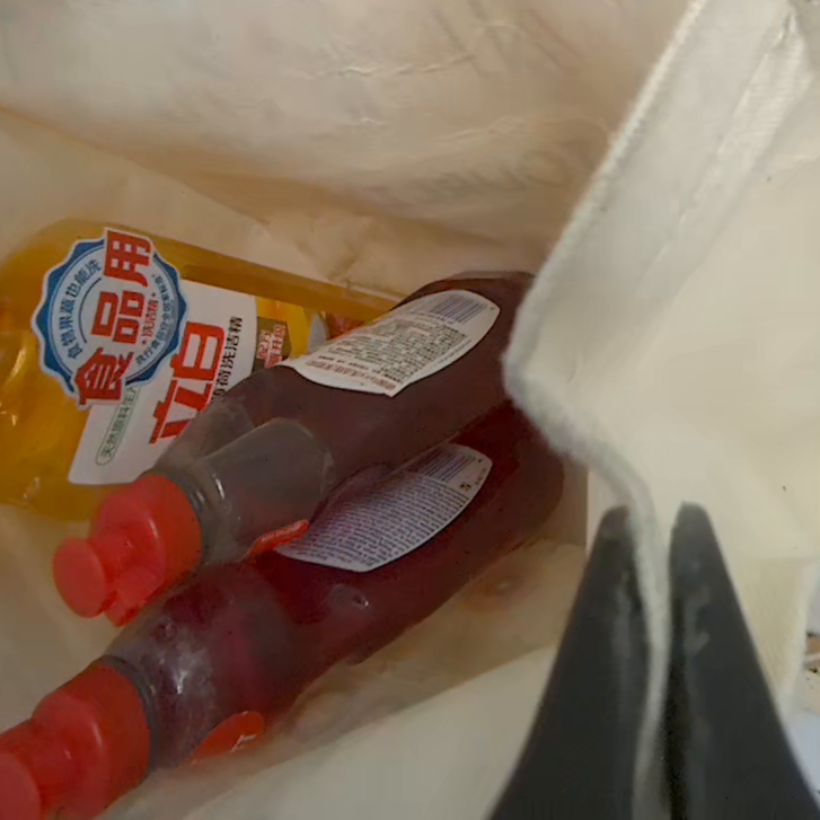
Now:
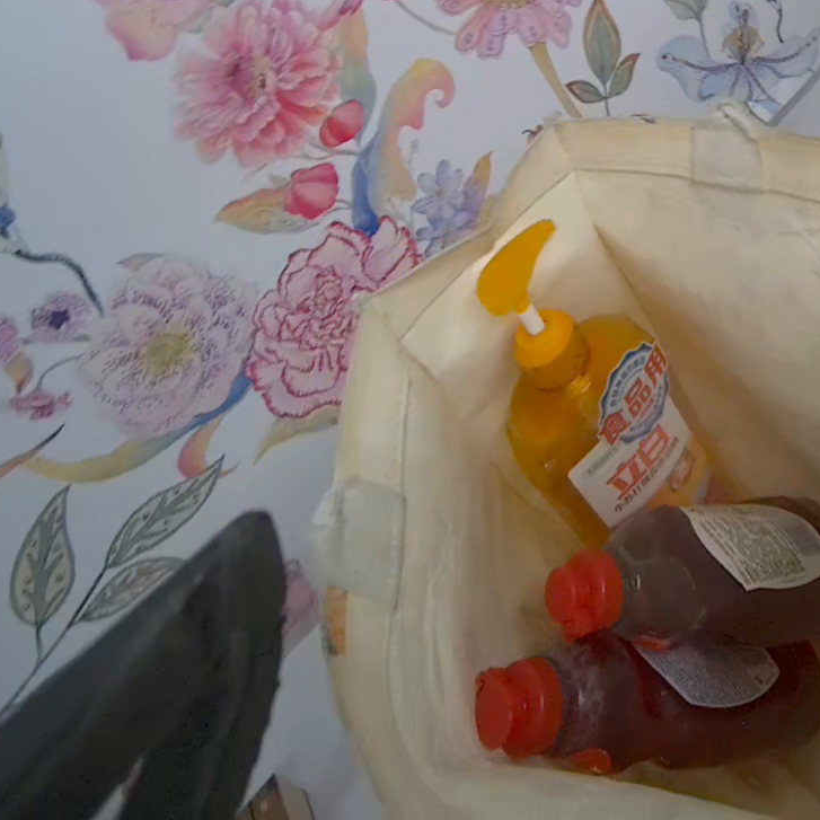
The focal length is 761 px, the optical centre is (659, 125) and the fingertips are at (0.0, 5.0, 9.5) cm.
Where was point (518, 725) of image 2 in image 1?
[60, 790]
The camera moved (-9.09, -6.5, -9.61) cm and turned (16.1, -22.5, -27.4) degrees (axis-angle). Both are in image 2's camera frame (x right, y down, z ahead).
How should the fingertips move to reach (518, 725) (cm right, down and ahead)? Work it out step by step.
Match in image 1: (60, 790)
Lens distortion: small
Corrected for the turn = (60, 790) rotated by (-16.1, 22.5, 27.4) degrees = (110, 682)
Shift in x = 110 − 518 = -408 px
Pixels from centre = 110 − 659 = -549 px
Depth = (focal length × move right − pixels from centre × move ahead) / shift = (761 × (-9.09) − (-549) × (-9.61)) / (-408) = (-6917.49 − 5275.89) / (-408) = -12193.38 / (-408) = 29.9 cm
Right of the camera ≈ -5.6 cm
Down from the camera ≈ 22.2 cm
Offset = (right, down, depth) − fingertips = (-5.6, 22.2, 29.9) − (0.0, 5.0, 9.5) = (-5.6, 17.2, 20.4) cm
Between the fingers? no
